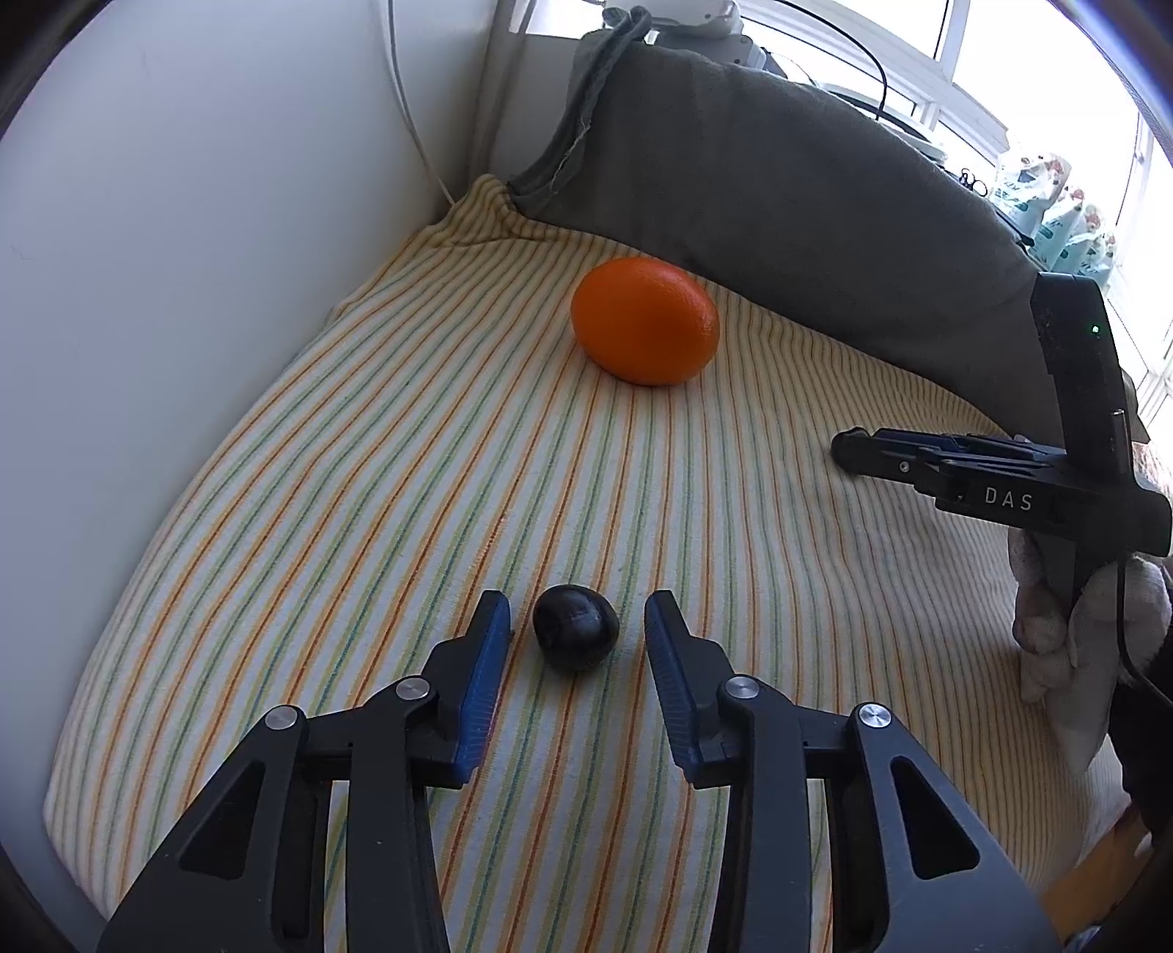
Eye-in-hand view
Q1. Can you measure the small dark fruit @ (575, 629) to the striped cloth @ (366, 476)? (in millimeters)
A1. 88 millimetres

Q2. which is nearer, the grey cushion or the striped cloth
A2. The striped cloth

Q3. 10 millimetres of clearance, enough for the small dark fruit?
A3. No

